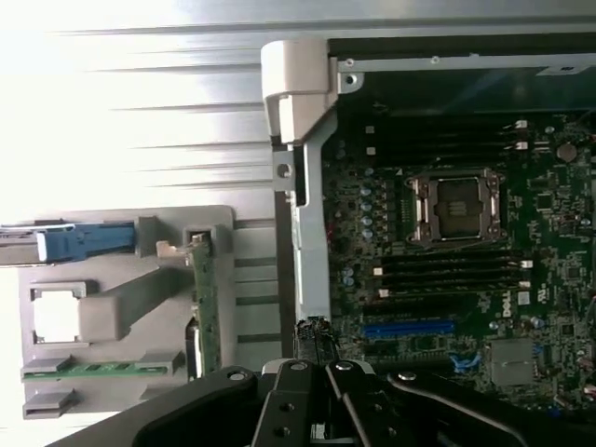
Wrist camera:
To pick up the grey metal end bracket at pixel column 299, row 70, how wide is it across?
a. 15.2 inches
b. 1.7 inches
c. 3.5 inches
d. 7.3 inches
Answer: b.
